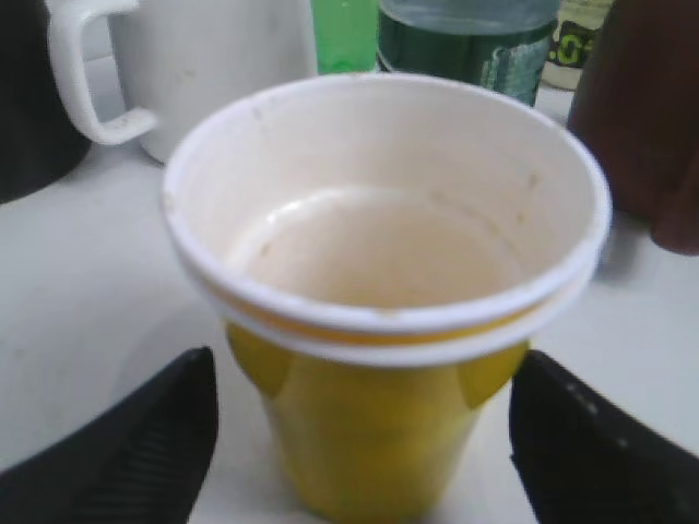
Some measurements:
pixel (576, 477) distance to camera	3 in.
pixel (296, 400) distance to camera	3 in.
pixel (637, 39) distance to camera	7 in.
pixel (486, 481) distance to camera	5 in.
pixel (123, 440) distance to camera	3 in.
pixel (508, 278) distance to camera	4 in.
